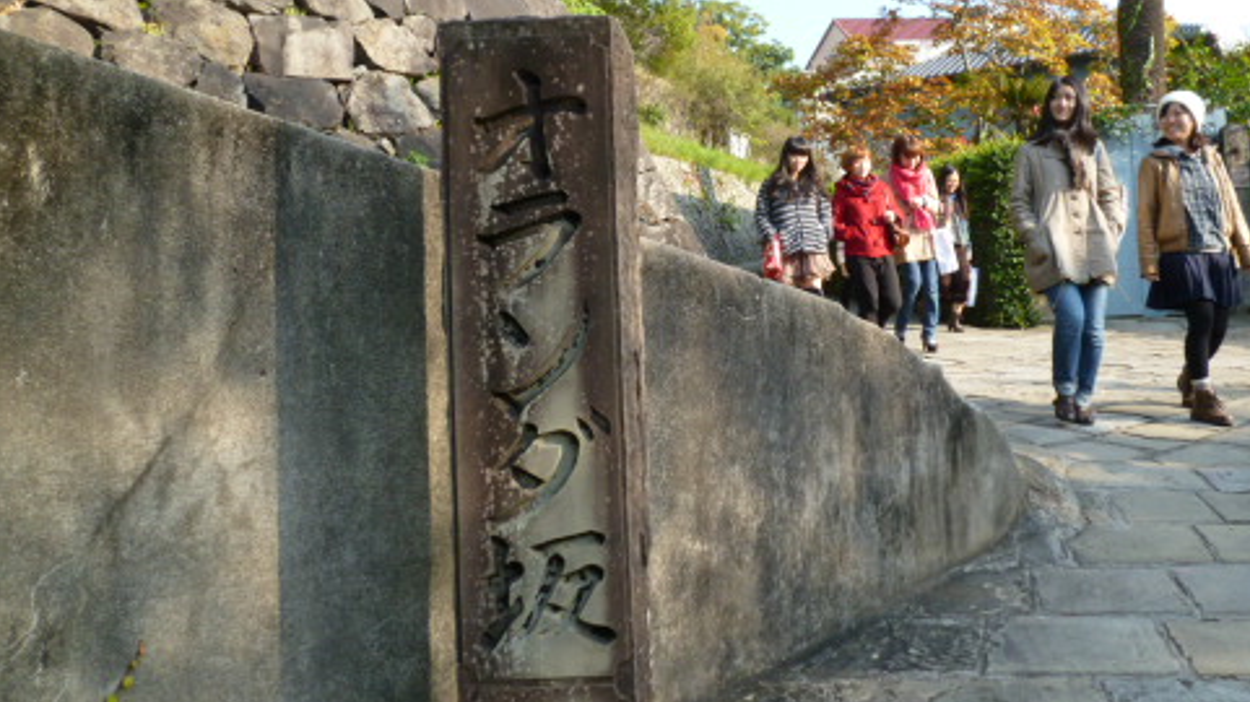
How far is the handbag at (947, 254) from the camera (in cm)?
875.0
